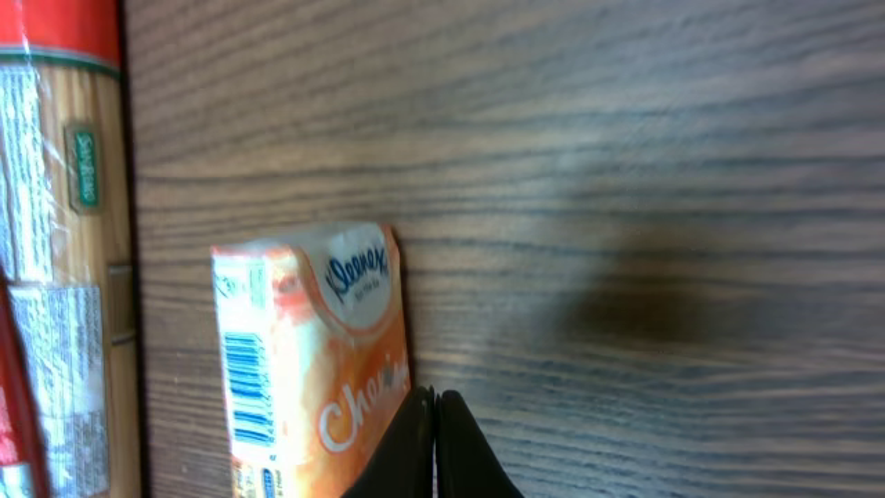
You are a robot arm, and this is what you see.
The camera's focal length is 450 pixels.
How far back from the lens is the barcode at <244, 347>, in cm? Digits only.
9.7

